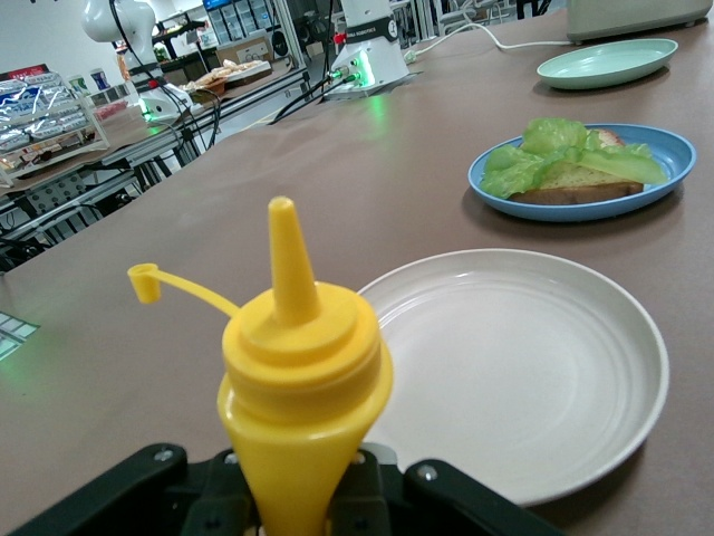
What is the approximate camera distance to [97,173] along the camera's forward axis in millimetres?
1381

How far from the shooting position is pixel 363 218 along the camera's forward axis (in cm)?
49.3

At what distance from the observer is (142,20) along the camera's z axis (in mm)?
1526

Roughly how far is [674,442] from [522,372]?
0.077 m

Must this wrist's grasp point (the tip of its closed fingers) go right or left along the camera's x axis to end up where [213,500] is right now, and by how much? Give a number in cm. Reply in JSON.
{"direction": "left", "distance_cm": 2.2}

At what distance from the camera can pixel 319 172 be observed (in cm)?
66.1

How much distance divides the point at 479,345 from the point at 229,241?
1.173 feet

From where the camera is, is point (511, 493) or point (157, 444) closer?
point (157, 444)

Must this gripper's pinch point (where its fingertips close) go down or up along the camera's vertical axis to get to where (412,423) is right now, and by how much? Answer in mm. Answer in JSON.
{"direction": "down", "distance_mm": 27}

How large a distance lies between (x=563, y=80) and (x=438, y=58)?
24.41 inches

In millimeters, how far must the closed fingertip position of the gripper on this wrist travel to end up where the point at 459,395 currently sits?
113

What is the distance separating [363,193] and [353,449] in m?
0.471

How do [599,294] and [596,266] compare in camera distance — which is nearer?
[599,294]

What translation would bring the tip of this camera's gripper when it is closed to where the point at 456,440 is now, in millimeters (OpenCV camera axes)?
(62, 31, 65)

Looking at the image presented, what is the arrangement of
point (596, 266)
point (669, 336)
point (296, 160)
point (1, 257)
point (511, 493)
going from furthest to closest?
1. point (1, 257)
2. point (296, 160)
3. point (596, 266)
4. point (669, 336)
5. point (511, 493)

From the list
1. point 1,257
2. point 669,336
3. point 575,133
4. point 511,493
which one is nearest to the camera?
point 511,493

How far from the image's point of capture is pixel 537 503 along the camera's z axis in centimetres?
17.3

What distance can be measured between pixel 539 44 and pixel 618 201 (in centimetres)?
87.5

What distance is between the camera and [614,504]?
189 mm

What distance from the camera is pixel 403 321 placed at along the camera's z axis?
1.039 feet

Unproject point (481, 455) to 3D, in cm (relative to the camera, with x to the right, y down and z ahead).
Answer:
(6.2, 9.4, 21.8)

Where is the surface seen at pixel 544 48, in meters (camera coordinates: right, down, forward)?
(0.428, -0.511, 0.990)

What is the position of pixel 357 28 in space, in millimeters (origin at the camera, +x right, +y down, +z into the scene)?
(-6, -586, 1042)

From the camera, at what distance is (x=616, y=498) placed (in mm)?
190

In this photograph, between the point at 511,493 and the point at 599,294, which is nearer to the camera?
the point at 511,493

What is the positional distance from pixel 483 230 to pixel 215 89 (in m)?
1.842

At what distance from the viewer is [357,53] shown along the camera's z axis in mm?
1051
